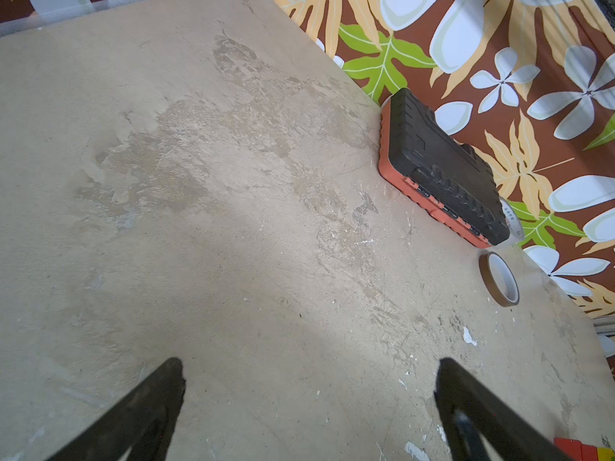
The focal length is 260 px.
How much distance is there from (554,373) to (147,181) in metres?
0.677

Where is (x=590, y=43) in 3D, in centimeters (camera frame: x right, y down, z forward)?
(43.1, -26.6, 38.4)

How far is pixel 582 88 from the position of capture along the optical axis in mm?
420

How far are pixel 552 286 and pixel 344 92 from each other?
0.671 metres

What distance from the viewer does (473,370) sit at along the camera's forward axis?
34.0 centimetres

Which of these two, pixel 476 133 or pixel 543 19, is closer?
pixel 543 19

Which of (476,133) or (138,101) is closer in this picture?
(138,101)

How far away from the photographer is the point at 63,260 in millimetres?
168

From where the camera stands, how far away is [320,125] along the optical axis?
377 mm

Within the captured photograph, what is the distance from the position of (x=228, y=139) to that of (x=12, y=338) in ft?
0.698

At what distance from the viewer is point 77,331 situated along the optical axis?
159 millimetres

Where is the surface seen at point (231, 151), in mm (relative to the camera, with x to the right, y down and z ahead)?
(-80, -78, 273)

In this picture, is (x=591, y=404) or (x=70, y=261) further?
(x=591, y=404)

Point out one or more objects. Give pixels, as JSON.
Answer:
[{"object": "tape ring", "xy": [499, 279]}]

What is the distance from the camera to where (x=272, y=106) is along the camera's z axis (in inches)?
13.25

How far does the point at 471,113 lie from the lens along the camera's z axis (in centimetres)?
50.0

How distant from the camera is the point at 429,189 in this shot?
39.6 cm

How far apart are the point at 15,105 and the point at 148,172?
0.092 metres
